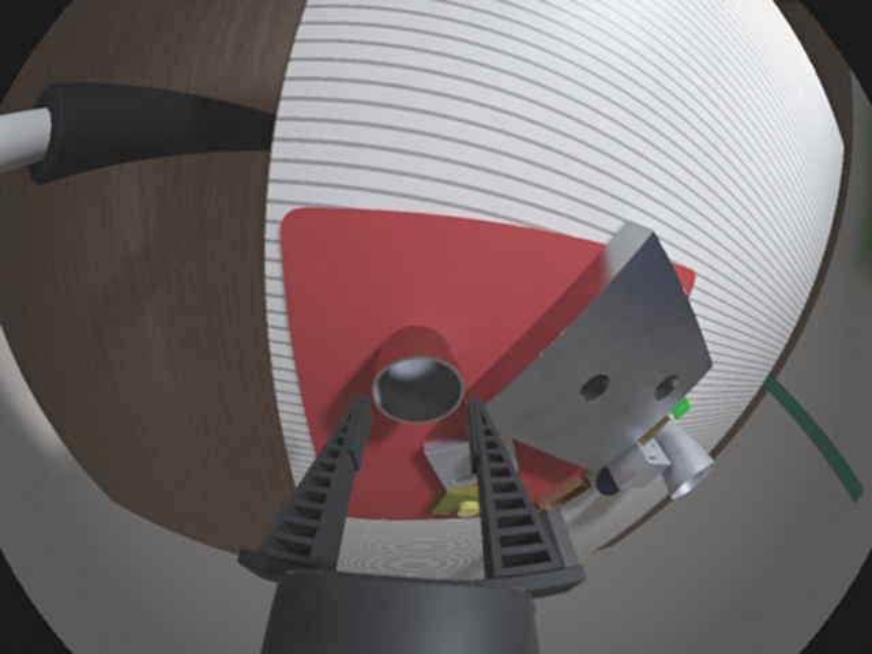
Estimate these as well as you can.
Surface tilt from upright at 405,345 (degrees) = 3 deg
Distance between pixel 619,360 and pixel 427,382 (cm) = 14.3 cm
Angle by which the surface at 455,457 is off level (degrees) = 0 deg
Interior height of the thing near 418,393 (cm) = 3.3 cm
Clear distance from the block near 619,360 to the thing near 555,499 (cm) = 4.8 cm
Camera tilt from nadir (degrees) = 31 deg
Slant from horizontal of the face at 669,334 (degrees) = 0 deg
